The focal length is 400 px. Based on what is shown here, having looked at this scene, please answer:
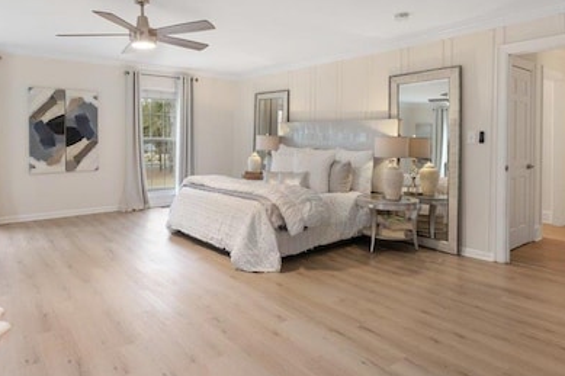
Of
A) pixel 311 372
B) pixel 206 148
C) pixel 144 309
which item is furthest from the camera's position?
pixel 206 148

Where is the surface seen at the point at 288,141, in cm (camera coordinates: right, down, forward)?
(7, -77, 647)

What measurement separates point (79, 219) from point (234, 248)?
3.05m

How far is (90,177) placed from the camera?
19.8ft

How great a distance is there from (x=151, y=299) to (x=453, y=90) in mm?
3666

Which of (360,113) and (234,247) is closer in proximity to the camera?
(234,247)

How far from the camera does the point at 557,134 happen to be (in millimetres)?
6090

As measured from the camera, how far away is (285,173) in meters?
5.24

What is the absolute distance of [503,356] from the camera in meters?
2.53

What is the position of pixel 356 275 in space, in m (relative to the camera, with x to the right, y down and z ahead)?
(0.64, 0.76, 3.82)

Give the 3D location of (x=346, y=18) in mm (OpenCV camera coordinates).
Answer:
(643, -1744, 4006)

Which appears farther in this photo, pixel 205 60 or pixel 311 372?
pixel 205 60

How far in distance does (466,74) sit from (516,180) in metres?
1.29

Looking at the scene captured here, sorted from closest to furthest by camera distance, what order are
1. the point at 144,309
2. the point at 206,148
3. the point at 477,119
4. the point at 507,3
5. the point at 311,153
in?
1. the point at 144,309
2. the point at 507,3
3. the point at 477,119
4. the point at 311,153
5. the point at 206,148

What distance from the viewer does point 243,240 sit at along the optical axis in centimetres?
383

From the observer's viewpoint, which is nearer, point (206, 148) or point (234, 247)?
point (234, 247)

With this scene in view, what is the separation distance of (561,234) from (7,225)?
287 inches

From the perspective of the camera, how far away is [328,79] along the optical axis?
5824 mm

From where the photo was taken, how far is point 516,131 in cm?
454

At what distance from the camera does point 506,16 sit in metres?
3.97

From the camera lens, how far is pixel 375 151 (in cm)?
473

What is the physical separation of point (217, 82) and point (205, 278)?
185 inches

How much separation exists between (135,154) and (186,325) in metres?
4.32
